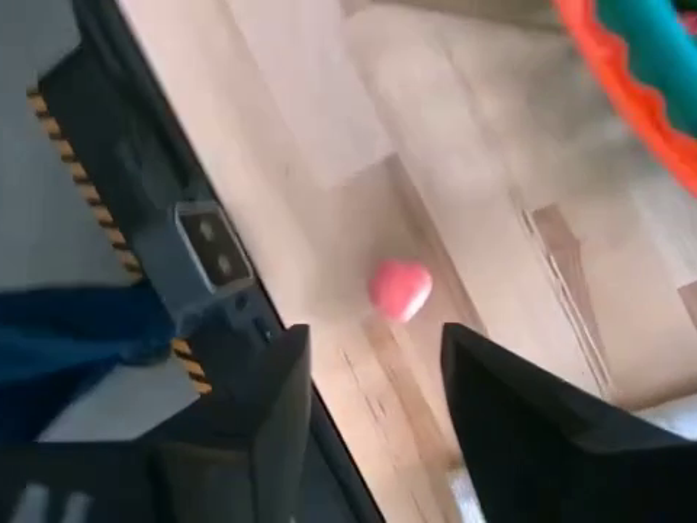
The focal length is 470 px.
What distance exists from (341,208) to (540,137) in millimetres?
101

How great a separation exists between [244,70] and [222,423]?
0.717 feet

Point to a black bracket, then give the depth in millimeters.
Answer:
(205, 252), 209 millimeters

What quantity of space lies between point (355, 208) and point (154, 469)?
0.694ft

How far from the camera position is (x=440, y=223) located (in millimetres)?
236

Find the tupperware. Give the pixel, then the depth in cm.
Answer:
(677, 132), 17.6 cm

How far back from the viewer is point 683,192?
219 millimetres

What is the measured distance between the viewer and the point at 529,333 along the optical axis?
236mm

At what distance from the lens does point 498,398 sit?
76mm

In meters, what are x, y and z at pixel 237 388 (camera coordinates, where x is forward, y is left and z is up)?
(0.072, 0.017, -0.020)

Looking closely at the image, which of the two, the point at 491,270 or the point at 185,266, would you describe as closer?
the point at 185,266

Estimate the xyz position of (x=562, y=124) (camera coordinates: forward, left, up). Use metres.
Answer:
(0.223, -0.101, 0.064)

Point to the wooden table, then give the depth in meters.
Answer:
[474,247], 0.235 meters

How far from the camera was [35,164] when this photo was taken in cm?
118.6

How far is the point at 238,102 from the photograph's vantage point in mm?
243

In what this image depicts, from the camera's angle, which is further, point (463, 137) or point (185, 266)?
point (463, 137)

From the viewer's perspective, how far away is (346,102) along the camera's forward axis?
0.772 feet

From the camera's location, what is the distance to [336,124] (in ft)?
0.779

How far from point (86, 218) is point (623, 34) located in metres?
1.272

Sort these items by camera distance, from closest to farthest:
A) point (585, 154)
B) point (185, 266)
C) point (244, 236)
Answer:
point (185, 266)
point (585, 154)
point (244, 236)
